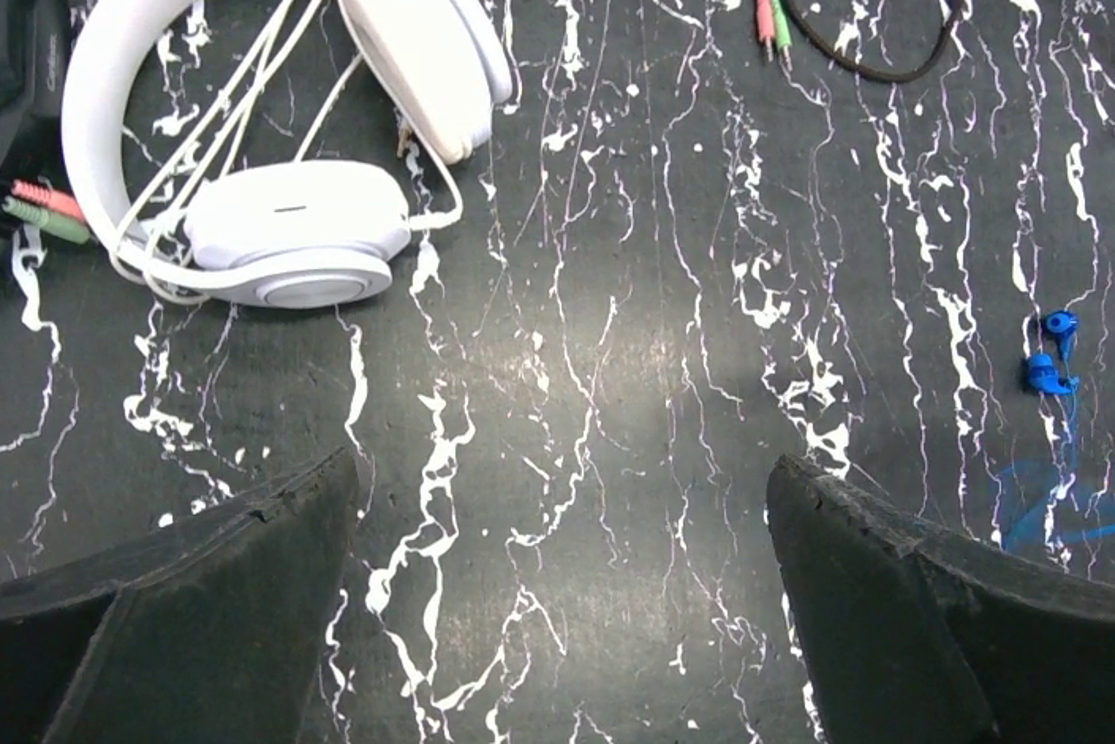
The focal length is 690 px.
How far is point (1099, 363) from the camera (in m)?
0.44
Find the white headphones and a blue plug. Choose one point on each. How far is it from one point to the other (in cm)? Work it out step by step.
White headphones: pixel (296, 228), depth ≈ 26.5 cm
Blue plug: pixel (1043, 375), depth ≈ 41.8 cm
Gap across the image ≈ 40.2 cm
Depth gap = 41.8 - 26.5 = 15.3 cm
Straight-line distance = √(gap across the image² + depth gap²) = √(40.2² + 15.3²) = 43.0 cm
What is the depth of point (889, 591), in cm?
9.3
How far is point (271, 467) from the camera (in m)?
0.33
